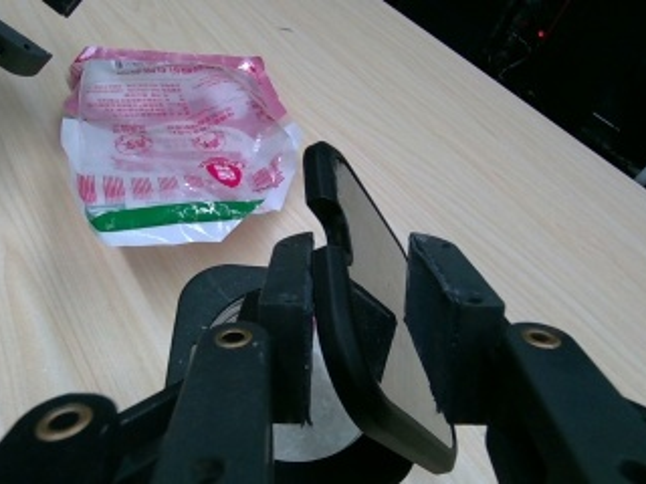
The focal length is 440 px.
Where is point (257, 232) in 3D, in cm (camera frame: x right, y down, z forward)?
(-4.1, -0.6, 27.8)

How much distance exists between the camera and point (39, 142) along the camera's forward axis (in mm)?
281

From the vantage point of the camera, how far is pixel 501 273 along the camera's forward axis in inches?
12.26

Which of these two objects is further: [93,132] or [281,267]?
[93,132]

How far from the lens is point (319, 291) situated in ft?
0.27

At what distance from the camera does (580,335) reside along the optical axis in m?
0.29

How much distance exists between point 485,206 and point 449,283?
0.993 feet

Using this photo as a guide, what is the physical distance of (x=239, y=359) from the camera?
0.213ft

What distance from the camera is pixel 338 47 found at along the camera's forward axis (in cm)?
48.7

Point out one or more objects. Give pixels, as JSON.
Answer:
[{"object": "flat black lid", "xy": [372, 333]}, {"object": "container", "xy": [231, 303]}]

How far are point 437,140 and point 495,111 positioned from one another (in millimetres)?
120

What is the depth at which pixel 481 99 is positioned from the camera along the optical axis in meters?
0.49

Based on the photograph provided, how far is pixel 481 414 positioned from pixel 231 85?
28.1 centimetres

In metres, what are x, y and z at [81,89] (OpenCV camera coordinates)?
(-0.155, -0.098, 0.281)

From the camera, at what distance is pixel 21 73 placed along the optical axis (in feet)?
0.75

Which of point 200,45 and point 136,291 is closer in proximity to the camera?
point 136,291

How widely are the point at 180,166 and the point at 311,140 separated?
144 mm

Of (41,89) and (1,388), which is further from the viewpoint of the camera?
(41,89)
